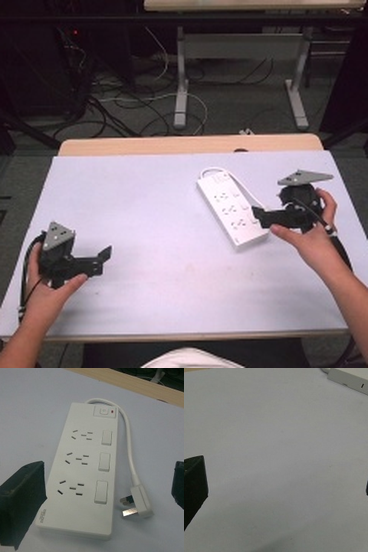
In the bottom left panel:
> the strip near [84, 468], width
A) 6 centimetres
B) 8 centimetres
B) 8 centimetres
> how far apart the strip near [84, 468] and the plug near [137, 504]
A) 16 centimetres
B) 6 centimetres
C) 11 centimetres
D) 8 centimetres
D) 8 centimetres
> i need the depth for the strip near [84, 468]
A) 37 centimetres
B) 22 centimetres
B) 22 centimetres
